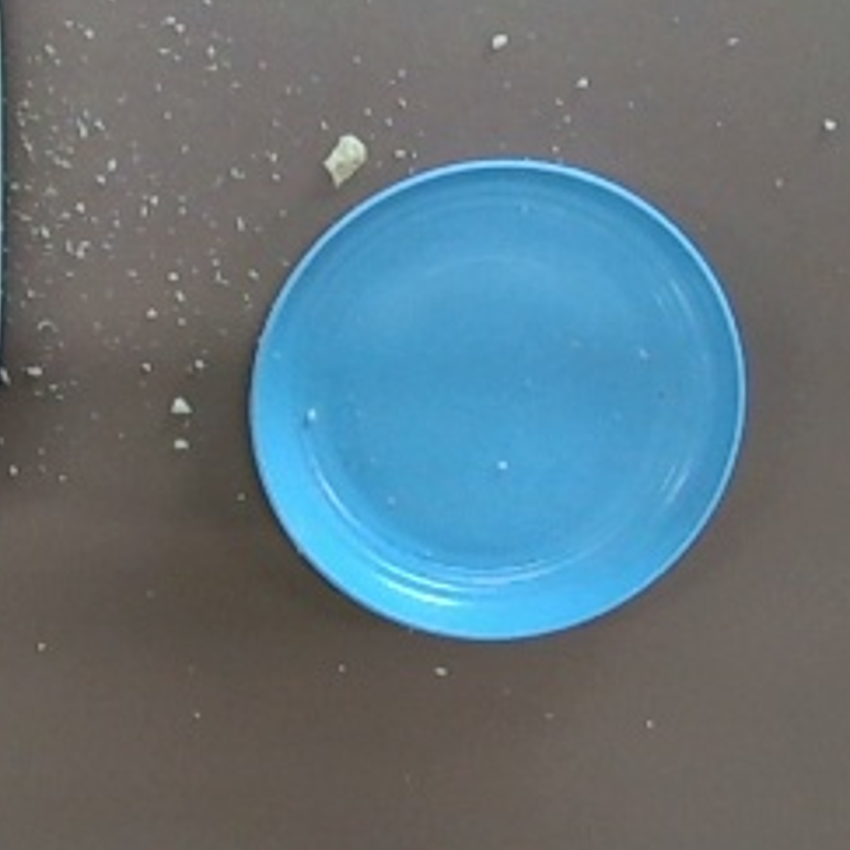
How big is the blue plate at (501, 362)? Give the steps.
True size ~ 19.6 cm
Opposite edges: (253, 400), (743, 400)
Size in pixels = 743 - 253 = 490 px
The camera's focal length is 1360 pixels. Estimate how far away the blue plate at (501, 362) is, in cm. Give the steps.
Distance from the camera = focal length * true size / size in pixels = 1360 * 19.6 / 490 = 54.4 cm
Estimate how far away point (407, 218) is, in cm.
53.1
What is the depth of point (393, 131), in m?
0.537
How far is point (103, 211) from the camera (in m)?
0.544
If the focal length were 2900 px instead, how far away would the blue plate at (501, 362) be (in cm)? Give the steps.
Distance from the camera = focal length * true size / size in pixels = 2900 * 19.6 / 490 = 116.0 cm
